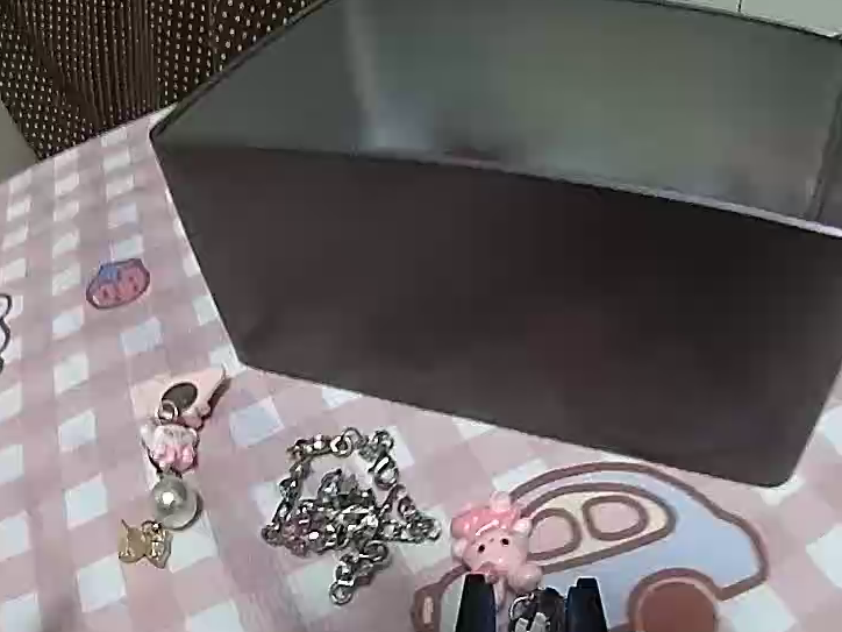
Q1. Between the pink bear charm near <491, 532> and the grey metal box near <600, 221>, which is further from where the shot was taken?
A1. pink bear charm

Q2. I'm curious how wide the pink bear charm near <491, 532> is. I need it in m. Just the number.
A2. 0.014

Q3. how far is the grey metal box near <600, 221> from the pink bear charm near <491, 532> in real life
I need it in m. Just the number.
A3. 0.065

